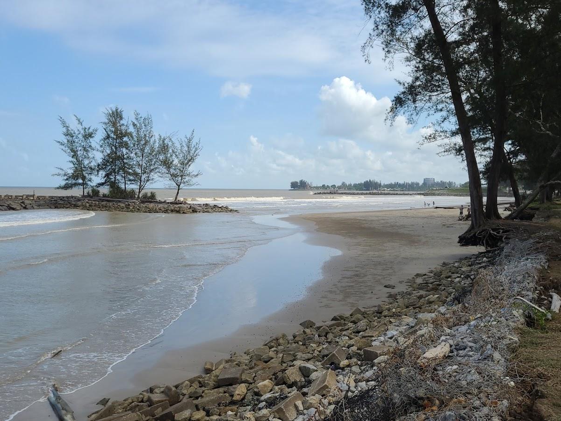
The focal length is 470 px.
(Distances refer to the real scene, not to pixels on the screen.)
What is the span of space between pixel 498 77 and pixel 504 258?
5.20m

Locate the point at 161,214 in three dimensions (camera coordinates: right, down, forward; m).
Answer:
(-10.82, 0.41, 42.31)

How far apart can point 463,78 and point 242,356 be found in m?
15.1

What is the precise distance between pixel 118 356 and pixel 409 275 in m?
8.29

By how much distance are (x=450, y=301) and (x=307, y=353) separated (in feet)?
11.1

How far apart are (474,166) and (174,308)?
1170cm

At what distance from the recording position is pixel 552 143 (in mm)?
16751

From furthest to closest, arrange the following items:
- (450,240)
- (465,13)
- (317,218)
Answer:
(317,218) > (450,240) > (465,13)

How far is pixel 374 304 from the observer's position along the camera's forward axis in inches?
384

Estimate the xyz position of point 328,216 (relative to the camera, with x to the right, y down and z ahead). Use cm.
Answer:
(415, 51, 4071)

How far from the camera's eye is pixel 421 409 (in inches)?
151

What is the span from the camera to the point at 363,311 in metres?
8.94

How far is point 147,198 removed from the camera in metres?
51.1

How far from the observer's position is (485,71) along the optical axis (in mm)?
17497

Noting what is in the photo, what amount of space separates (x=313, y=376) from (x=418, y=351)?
1.21m

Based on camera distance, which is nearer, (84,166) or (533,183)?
(533,183)

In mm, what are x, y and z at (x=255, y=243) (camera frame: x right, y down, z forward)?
(-1118, 1510, 21112)

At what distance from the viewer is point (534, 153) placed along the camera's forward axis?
777 inches

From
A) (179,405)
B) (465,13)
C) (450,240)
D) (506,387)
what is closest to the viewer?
(506,387)

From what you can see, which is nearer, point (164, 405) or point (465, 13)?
point (164, 405)

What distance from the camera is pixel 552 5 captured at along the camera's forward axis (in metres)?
10.9

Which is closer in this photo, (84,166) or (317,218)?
(317,218)

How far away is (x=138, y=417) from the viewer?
193 inches
